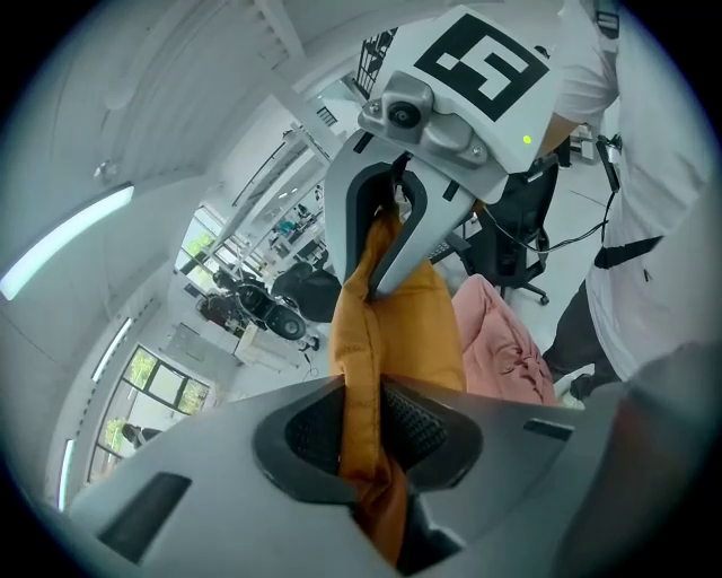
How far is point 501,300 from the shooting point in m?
0.382

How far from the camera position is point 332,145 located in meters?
1.653

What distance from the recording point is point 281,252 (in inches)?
84.29

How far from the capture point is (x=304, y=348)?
7.448 ft

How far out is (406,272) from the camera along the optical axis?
4.14 inches

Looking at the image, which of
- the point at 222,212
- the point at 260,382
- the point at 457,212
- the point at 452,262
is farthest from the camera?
the point at 222,212

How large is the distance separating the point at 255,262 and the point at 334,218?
3047 mm

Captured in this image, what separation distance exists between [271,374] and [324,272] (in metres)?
2.376

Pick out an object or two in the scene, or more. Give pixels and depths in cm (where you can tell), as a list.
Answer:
- seat [507, 352]: 32.2 cm
- orange pillow [398, 327]

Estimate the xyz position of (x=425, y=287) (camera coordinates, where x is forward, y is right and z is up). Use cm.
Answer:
(13.0, 5.2, 0.1)

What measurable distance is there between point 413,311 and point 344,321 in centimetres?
5.5

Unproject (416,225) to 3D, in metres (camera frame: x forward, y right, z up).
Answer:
(0.098, 0.035, 0.039)

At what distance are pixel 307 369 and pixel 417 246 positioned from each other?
2.359 metres

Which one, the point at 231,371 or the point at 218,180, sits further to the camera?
the point at 231,371

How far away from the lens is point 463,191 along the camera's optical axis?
0.084 meters

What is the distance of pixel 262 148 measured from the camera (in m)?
2.601

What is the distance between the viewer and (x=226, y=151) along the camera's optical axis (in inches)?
62.05

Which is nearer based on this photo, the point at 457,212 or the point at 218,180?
the point at 457,212
